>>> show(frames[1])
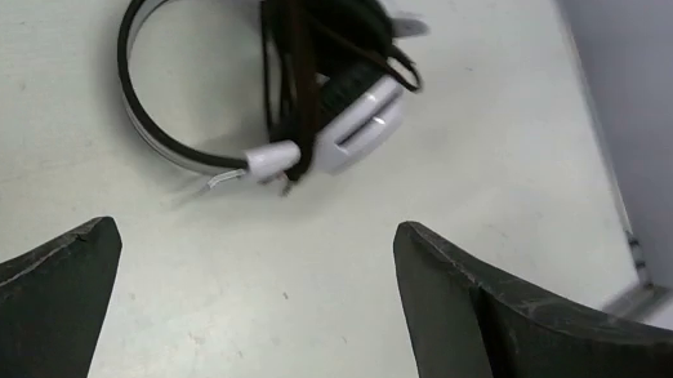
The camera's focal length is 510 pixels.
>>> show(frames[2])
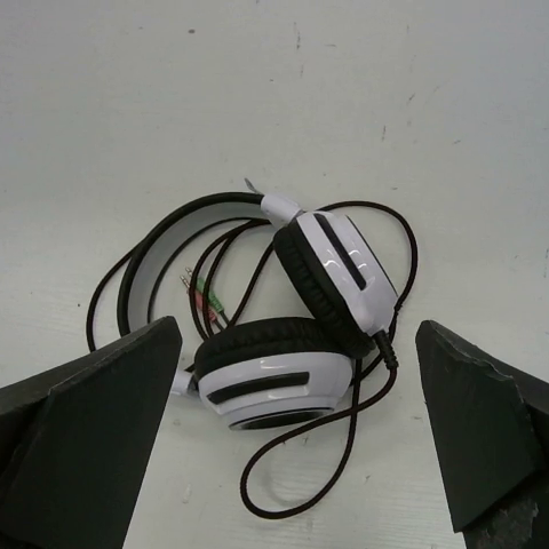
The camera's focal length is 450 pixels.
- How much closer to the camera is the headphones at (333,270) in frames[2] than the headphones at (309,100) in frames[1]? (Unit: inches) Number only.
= 2.0
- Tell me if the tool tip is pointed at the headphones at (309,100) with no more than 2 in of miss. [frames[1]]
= Nope
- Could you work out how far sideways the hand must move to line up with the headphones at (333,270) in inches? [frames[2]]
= right: 0.6
